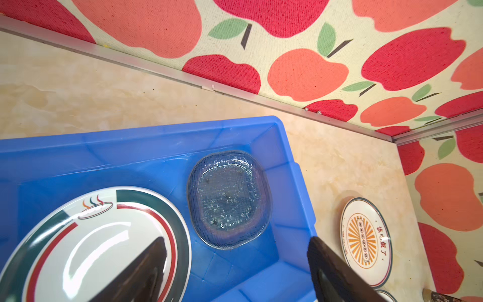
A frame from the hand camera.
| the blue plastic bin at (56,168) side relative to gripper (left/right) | Left |
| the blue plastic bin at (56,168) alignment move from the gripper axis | 21 cm to the left, 2 cm down |
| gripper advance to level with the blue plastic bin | 11 cm |
